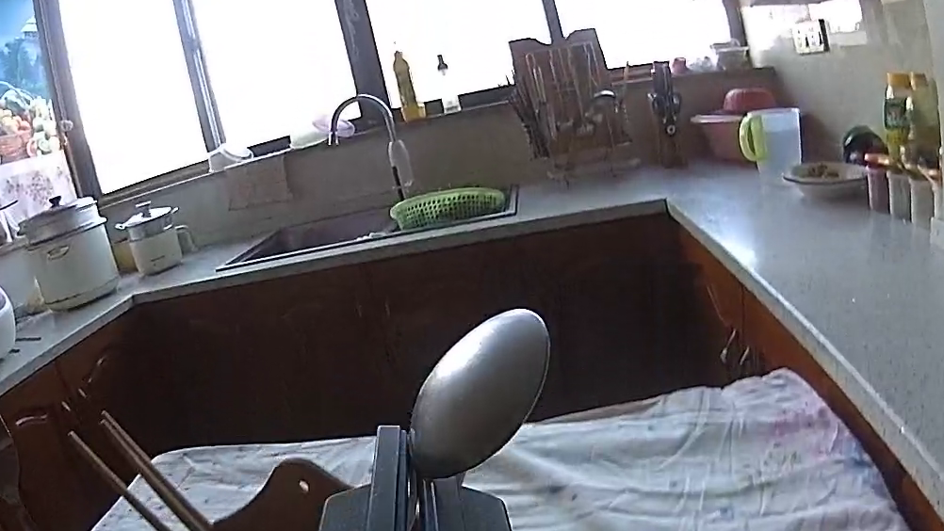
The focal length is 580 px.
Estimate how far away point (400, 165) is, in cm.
166.9
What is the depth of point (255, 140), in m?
2.084
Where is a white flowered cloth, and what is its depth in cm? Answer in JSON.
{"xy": [745, 493], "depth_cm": 39.2}
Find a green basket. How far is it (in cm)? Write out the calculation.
Position in the image: (473, 201)
Edge pixels: (391, 217), (505, 194)
Span in the image = sqrt((505 - 391)**2 + (217 - 194)**2) = 116 px
Real span ~ 29.0 cm
Depth = focal length * real span / span in the image = 580 * 29.0 / 116 = 145.0 cm
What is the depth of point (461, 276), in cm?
131.6
